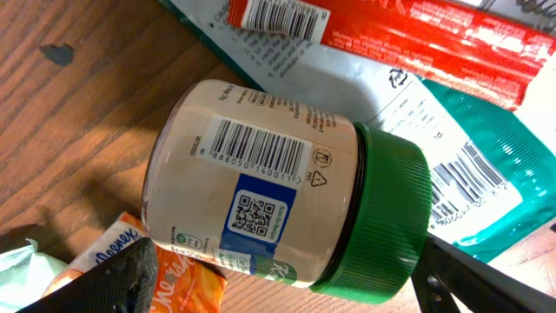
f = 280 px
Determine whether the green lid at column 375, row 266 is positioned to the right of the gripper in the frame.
yes
